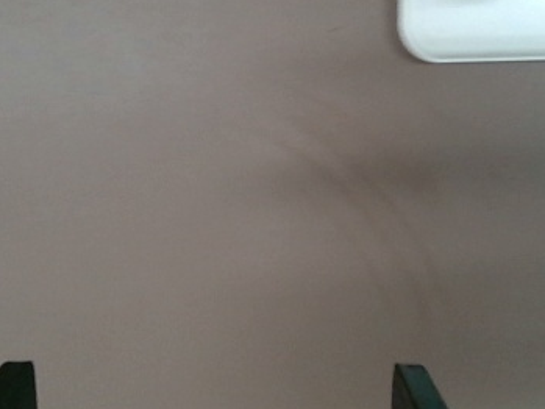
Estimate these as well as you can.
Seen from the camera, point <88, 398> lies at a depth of 588 millimetres.
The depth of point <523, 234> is 557 millimetres.
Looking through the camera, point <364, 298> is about 569 millimetres away.
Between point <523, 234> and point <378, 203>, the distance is 136 millimetres.
